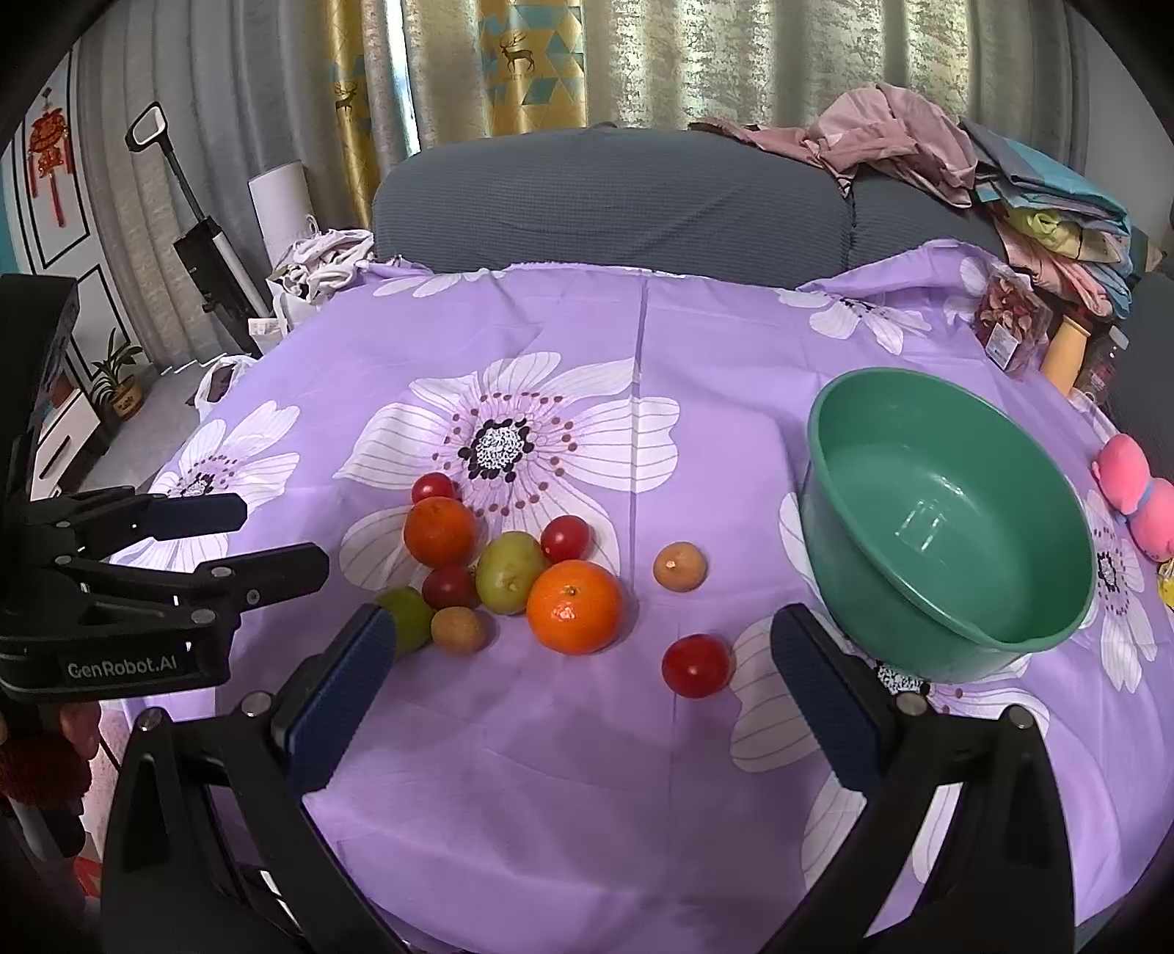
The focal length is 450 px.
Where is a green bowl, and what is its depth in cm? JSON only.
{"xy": [947, 534], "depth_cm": 23.4}
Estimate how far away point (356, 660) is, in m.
0.083
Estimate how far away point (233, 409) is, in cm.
38.6
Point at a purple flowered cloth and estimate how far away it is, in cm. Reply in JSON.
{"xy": [519, 796], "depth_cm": 14.8}
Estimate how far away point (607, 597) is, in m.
0.197
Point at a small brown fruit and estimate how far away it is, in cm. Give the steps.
Position in the image: (679, 568)
Endpoints: (653, 566), (706, 566)
Apparent size = 706 - 653 = 53 px
Physical size: about 2.8 cm
Distance = focal length * physical size / apparent size = 450 * 2.8 / 53 = 23.8 cm
